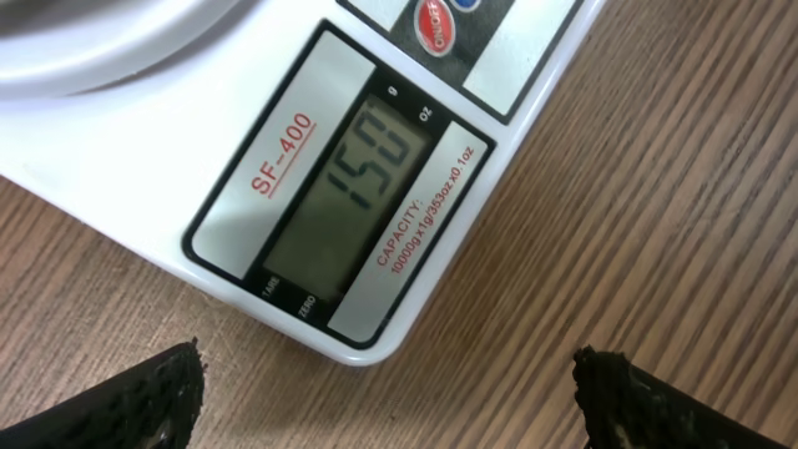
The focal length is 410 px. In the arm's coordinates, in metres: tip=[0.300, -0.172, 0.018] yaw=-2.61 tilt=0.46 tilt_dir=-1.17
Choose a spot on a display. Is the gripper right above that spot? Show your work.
Display: at (358, 185)
Spot straight below the gripper: (393, 350)
Offset right in the image ≈ -0.010 m
Offset up in the image ≈ 0.044 m
Image right, in the arm's axes = (cos(yaw), sin(yaw)) = (cos(-2.61), sin(-2.61)) = (-0.862, -0.507)
Image up, in the arm's axes = (-sin(yaw), cos(yaw)) = (0.507, -0.862)
Move = offset right · image right + offset up · image up = -0.010 · (-0.862, -0.507) + 0.044 · (0.507, -0.862) = (0.031, -0.033) m
New position = tip + move = (0.300, -0.172) + (0.031, -0.033) = (0.331, -0.205) m
Distance to move = √(0.031² + (-0.033)²) = 0.045 m
Lined up (within 0.02 m)? 0.045 ≥ 0.02, so no
